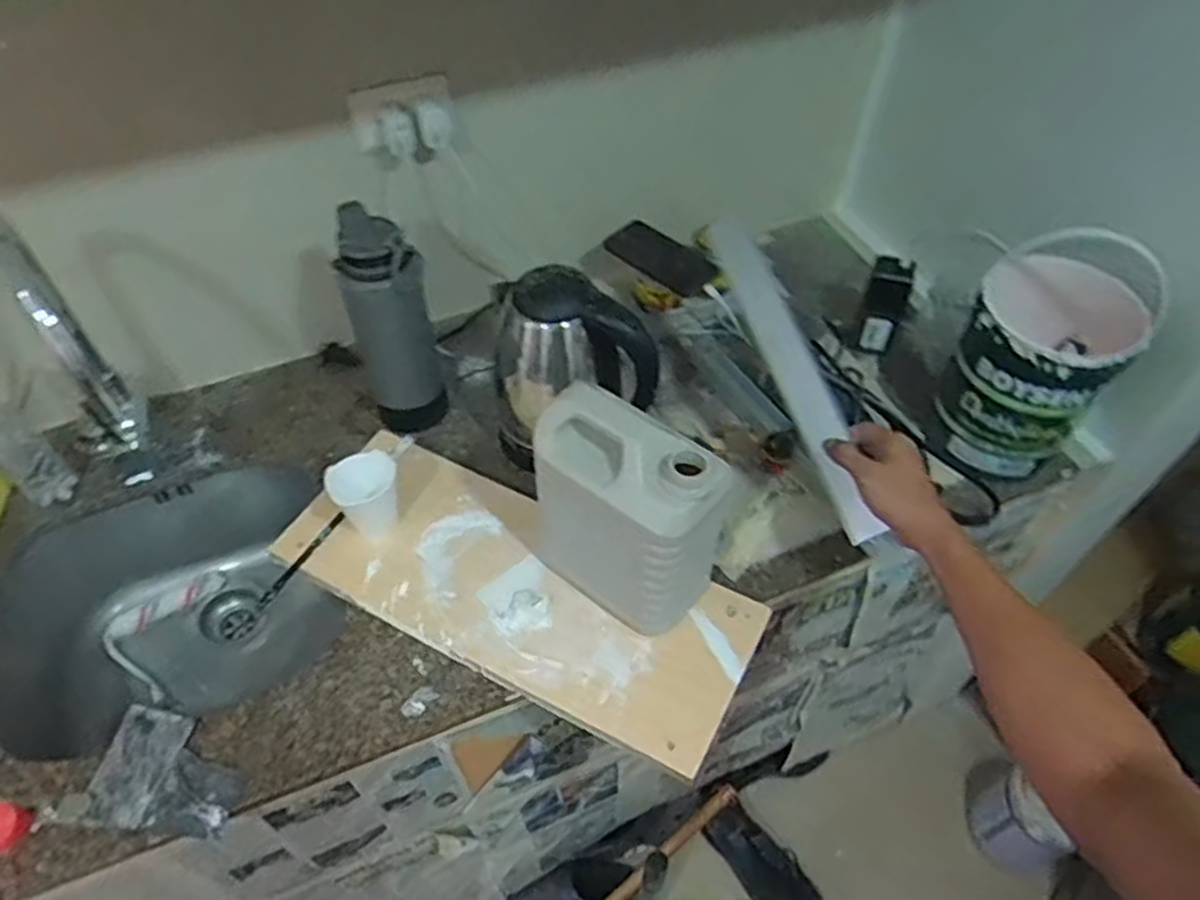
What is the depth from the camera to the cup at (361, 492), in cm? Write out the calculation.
Edge pixels: (370, 449), (370, 536)
Actual size parallel to the image plane ≈ 9.8 cm
Size in pixels = 536 - 449 = 87 px
Focal length ≈ 780 px
Depth = focal length · actual size / size in pixels = 780 · 9.8 / 87 = 87.9 cm
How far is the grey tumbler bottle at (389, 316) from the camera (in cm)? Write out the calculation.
Edge pixels: (358, 202), (416, 432)
Actual size parallel to the image plane ≈ 28.8 cm
Size in pixels = √((416 - 358)² + (432 - 202)²) = 237 px
Depth = focal length · actual size / size in pixels = 780 · 28.8 / 237 = 94.8 cm
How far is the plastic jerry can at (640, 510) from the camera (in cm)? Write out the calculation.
Edge pixels: (533, 441), (718, 555)
Actual size parallel to the image plane ≈ 21.9 cm
Size in pixels = √((718 - 533)² + (555 - 441)²) = 217 px
Depth = focal length · actual size / size in pixels = 780 · 21.9 / 217 = 78.7 cm
